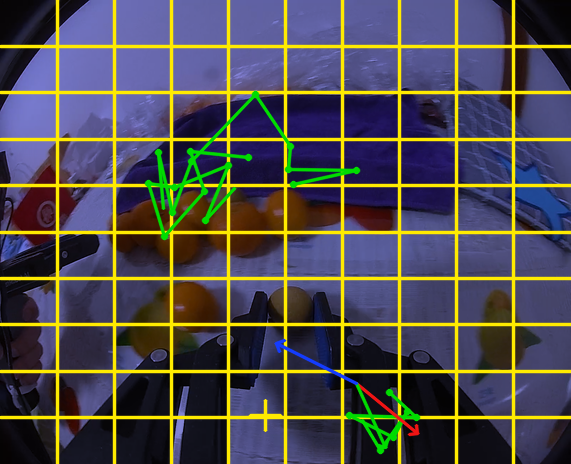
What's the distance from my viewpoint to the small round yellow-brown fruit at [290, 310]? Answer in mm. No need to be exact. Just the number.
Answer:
106
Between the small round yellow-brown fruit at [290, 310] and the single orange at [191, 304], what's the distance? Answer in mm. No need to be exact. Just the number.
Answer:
58
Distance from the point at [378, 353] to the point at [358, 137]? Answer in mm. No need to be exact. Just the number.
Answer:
250
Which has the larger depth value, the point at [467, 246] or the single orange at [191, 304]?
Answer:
point at [467, 246]
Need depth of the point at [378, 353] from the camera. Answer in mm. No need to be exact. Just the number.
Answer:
66
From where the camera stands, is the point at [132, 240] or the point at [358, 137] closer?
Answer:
point at [132, 240]
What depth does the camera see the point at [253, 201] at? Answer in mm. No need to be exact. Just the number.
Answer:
193
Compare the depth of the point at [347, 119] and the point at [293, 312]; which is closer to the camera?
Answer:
point at [293, 312]
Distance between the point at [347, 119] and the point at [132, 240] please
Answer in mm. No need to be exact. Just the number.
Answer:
316
